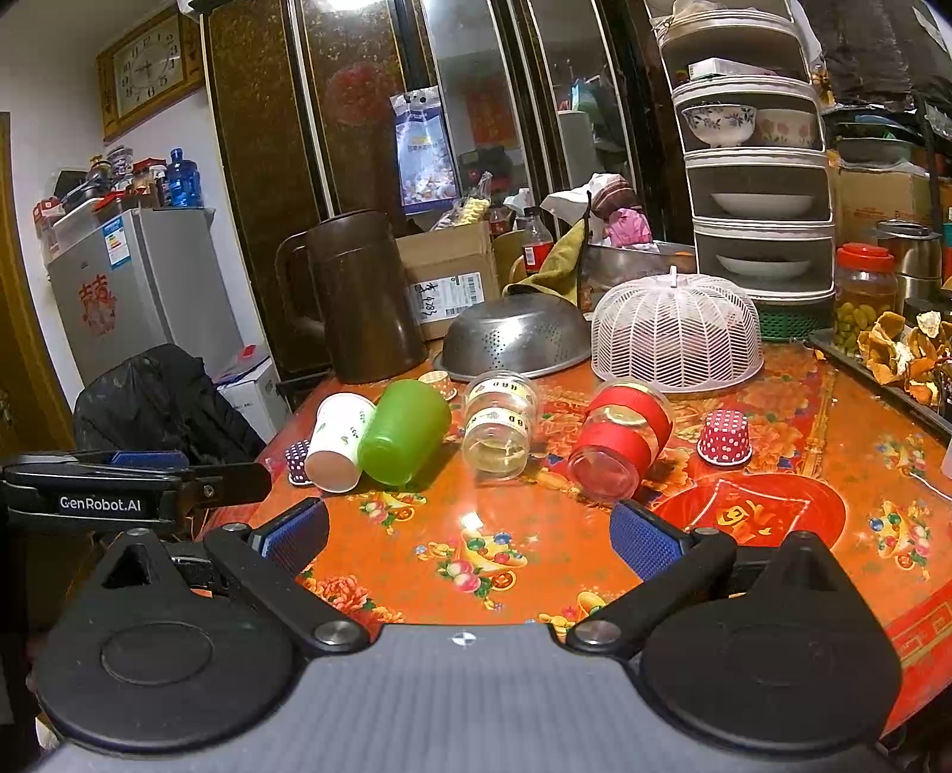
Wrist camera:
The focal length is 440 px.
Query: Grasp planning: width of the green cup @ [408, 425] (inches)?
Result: ~2.4 in
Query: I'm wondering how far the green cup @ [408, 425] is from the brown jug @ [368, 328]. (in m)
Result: ~0.307 m
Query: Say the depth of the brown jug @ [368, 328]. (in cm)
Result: ~63.4 cm
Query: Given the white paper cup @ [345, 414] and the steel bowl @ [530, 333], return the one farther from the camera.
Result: The steel bowl
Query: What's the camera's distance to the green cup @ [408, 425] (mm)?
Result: ~372 mm
